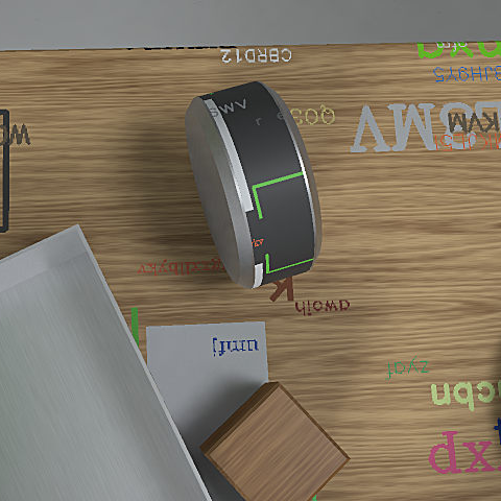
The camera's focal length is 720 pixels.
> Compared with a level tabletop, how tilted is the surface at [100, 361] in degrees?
0
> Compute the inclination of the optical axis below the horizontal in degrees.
77
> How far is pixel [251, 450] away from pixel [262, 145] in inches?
5
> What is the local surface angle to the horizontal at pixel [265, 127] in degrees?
15
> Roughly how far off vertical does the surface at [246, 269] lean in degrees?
17
